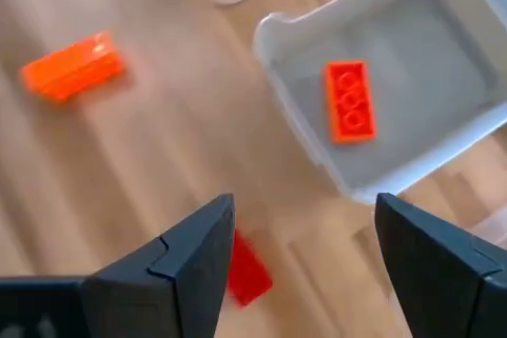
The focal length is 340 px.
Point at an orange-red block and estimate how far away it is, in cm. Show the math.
Location: (81, 65)
Endpoints: (31, 90), (115, 49)
Span in the image = sqrt((115 - 31)^2 + (90 - 49)^2) = 93 px
Physical span ≈ 6.8 cm
Distance from the camera = focal length * physical span / span in the image = 340 * 6.8 / 93 = 24.9 cm
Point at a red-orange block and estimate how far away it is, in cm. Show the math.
Location: (348, 88)
Endpoints: (344, 62), (354, 142)
Span in the image = sqrt((354 - 344)^2 + (142 - 62)^2) = 81 px
Physical span ≈ 6.6 cm
Distance from the camera = focal length * physical span / span in the image = 340 * 6.6 / 81 = 27.7 cm
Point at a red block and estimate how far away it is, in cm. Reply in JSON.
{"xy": [250, 280], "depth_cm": 25.0}
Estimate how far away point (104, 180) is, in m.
0.267
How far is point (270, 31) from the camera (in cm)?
23.1
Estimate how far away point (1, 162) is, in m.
0.262
